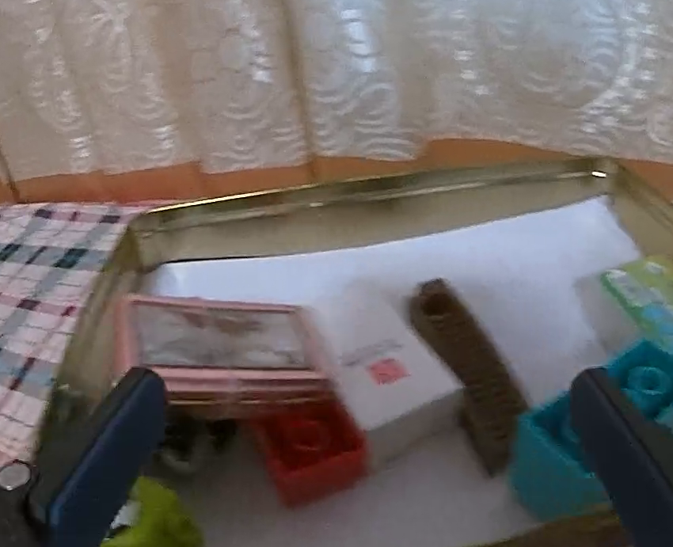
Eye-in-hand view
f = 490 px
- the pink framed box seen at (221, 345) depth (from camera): 155 mm
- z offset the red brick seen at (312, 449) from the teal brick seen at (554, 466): 34 mm
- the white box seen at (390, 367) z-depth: 177 mm
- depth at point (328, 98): 289 mm
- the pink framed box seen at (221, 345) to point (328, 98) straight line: 191 mm
